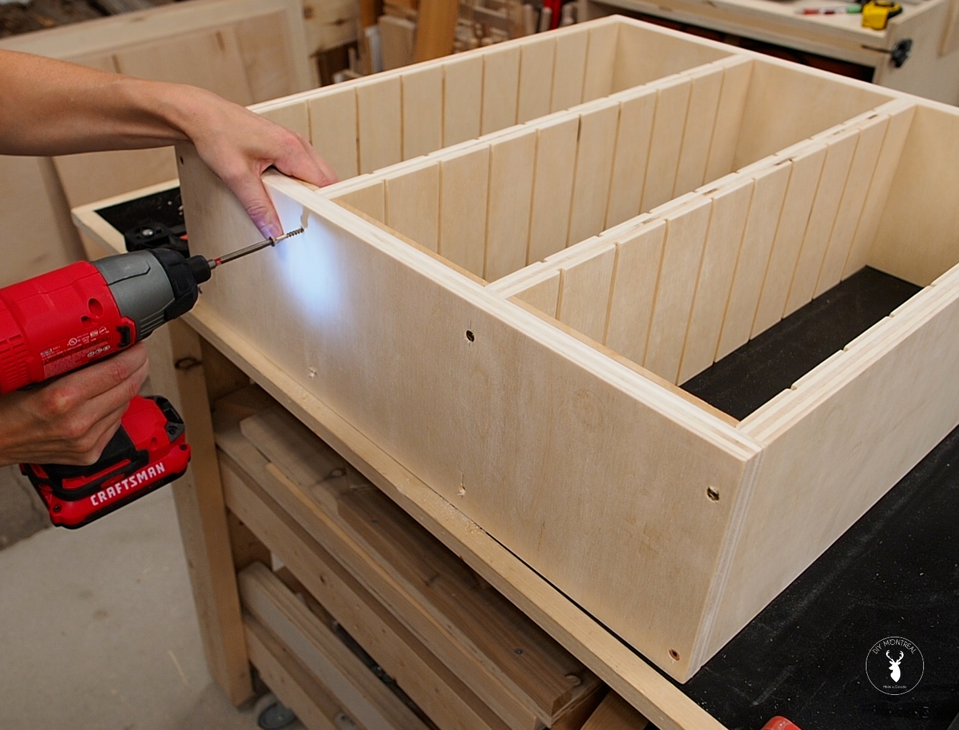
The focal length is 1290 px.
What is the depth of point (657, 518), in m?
0.702
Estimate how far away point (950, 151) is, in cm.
100.9
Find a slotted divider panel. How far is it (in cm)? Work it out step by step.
Location: (716, 276)
Edges: (691, 377), (739, 180)
Size in pixels = sqrt((739 - 691)^2 + (377 - 180)^2) = 203 px
Physical size ≈ 14.1 cm
Depth = focal length * physical size / size in pixels = 1290 * 14.1 / 203 = 89.6 cm
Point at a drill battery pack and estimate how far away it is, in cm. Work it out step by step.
Location: (116, 466)
Edges: (47, 508), (183, 426)
Size in pixels = sqrt((183 - 47)^2 + (508 - 426)^2) = 159 px
Physical size ≈ 11.7 cm
Depth = focal length * physical size / size in pixels = 1290 * 11.7 / 159 = 94.9 cm
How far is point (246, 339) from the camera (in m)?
0.955
